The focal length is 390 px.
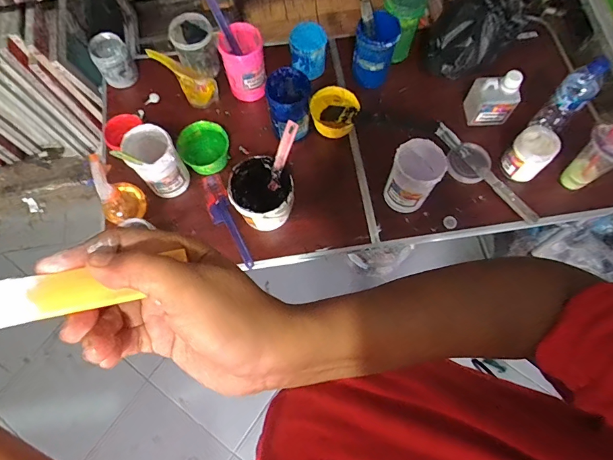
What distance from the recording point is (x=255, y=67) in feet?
2.943

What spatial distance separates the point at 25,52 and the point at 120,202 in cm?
67.2

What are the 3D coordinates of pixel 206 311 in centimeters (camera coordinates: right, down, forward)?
(-4.8, 3.9, 18.9)

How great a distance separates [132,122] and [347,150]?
0.492 metres

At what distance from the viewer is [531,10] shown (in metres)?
1.051

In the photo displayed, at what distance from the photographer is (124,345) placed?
218 mm

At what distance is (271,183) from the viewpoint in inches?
31.98

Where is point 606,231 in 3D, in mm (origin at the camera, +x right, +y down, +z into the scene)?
(865, 5, 1135)

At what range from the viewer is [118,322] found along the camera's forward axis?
0.708 feet

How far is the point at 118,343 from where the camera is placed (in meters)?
0.210

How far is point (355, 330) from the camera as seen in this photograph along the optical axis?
0.235 m

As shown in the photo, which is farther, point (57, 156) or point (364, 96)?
point (57, 156)

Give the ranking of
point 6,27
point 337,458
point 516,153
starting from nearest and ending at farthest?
point 337,458 → point 516,153 → point 6,27

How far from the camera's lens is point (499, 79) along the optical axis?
0.856 meters

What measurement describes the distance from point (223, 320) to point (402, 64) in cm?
110.0

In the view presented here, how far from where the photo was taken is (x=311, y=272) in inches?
58.99

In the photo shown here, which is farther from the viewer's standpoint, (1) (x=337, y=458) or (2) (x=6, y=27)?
(2) (x=6, y=27)

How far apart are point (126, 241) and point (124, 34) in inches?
72.04

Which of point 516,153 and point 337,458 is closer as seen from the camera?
point 337,458

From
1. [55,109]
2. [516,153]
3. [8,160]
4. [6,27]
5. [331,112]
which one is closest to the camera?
[516,153]

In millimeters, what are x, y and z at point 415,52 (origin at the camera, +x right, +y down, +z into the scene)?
(283, -461, 1023)

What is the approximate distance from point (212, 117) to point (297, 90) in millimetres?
248

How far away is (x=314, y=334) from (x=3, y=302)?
156 mm
